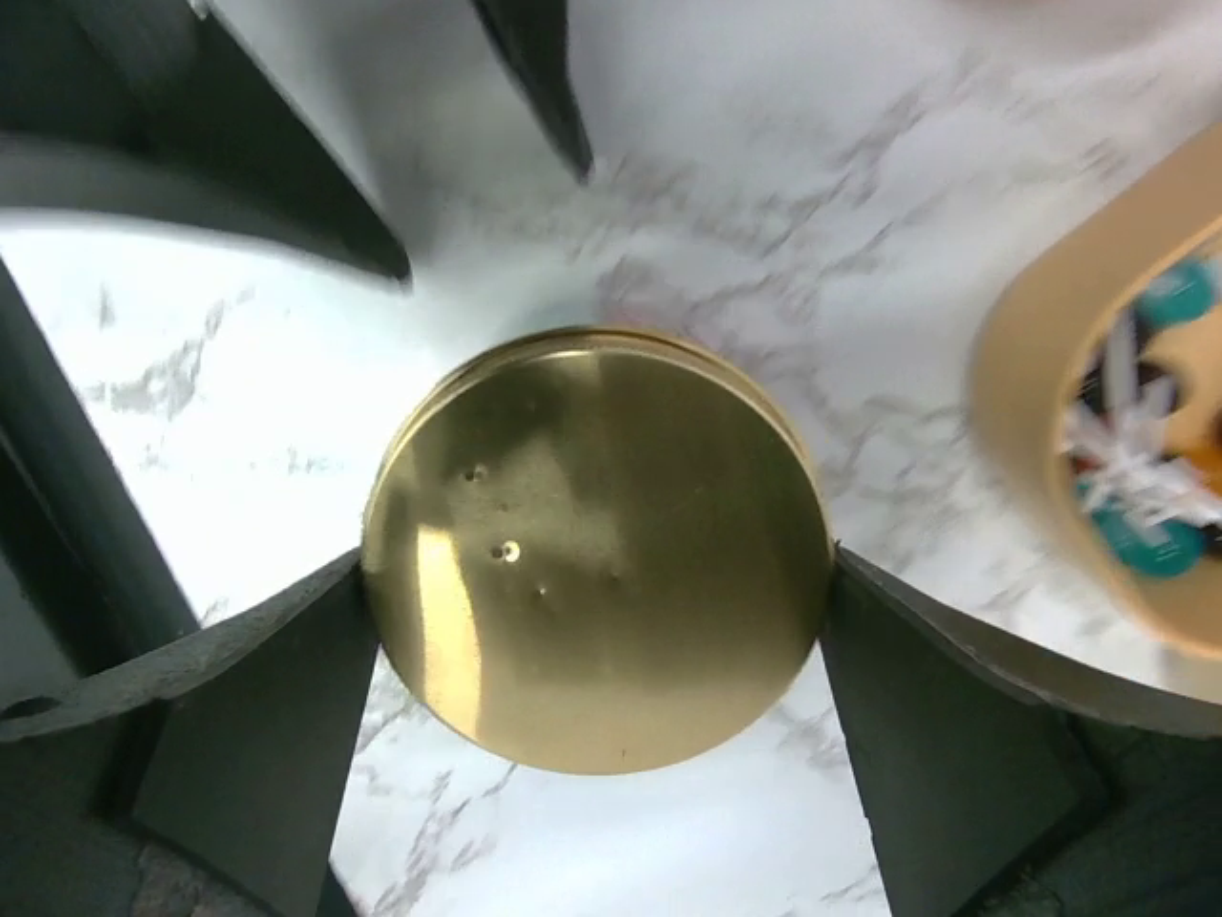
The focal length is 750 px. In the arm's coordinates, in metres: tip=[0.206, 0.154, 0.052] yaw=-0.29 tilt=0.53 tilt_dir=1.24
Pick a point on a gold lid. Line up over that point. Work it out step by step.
Gold lid: pixel (596, 554)
Spot straight below the gripper: (598, 564)
Offset right in the picture: about 0.000 m
Offset up in the picture: about 0.010 m
Picture right, in the arm's axes = (cos(yaw), sin(yaw)) = (cos(-0.29), sin(-0.29)) = (0.958, -0.286)
Picture up, in the arm's axes = (-sin(yaw), cos(yaw)) = (0.286, 0.958)
Move = offset right * picture right + offset up * picture up = 0.000 * (0.958, -0.286) + 0.010 * (0.286, 0.958) = (0.003, 0.010) m
Target = tip + move = (0.206, 0.154) + (0.003, 0.010) = (0.209, 0.164) m
Distance to move = sqrt(0.003^2 + 0.010^2) = 0.010 m
Lined up before moving (within 0.02 m)? 0.010 < 0.02, so yes
